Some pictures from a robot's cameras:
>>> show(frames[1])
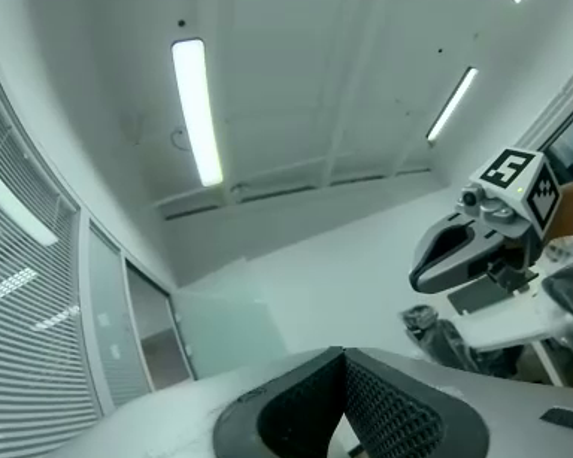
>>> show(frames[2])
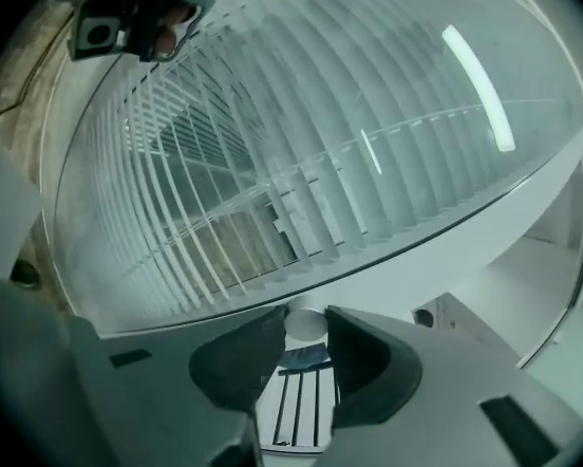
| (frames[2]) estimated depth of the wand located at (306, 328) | 110 mm |
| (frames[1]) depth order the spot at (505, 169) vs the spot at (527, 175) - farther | the spot at (505, 169) |
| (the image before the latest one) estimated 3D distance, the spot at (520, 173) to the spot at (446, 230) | 103 mm |
